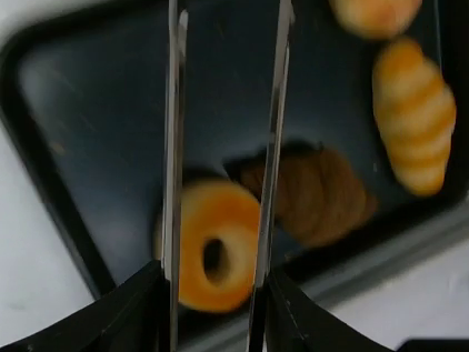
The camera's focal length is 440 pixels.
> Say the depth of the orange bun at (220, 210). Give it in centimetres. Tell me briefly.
The orange bun at (220, 210) has a depth from the camera of 29.1 cm.
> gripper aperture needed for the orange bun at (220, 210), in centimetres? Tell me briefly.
The estimated width of the orange bun at (220, 210) is 5.3 cm.
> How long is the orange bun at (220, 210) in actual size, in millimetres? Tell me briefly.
The estimated length of the orange bun at (220, 210) is 96 mm.
